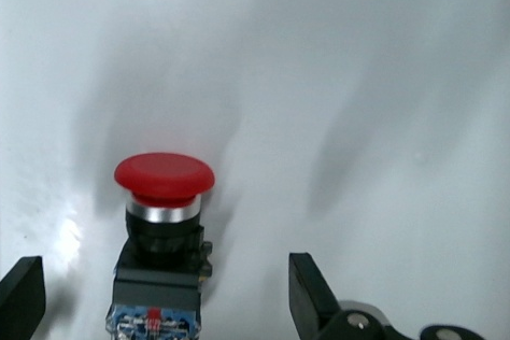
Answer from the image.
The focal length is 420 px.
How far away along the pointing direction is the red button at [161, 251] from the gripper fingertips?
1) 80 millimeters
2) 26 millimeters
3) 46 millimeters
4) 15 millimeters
4

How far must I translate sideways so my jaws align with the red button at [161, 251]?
left by 3 millimeters

